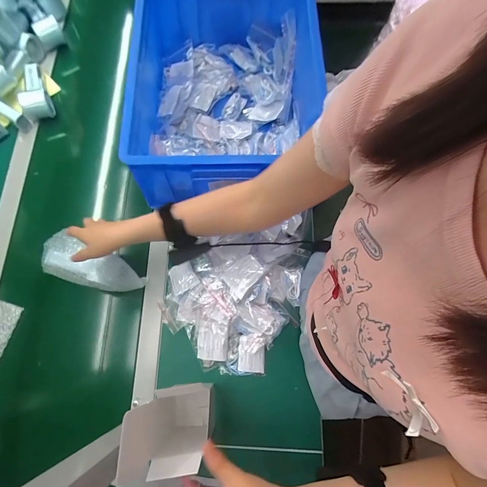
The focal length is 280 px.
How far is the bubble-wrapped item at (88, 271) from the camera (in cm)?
55.0
